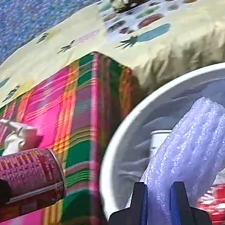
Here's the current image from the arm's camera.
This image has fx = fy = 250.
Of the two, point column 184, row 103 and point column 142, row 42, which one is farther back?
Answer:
Point column 142, row 42
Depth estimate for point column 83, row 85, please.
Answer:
0.444m
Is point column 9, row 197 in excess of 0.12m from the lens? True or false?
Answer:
True
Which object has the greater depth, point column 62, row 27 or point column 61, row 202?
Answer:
Point column 62, row 27
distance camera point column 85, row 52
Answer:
0.858m
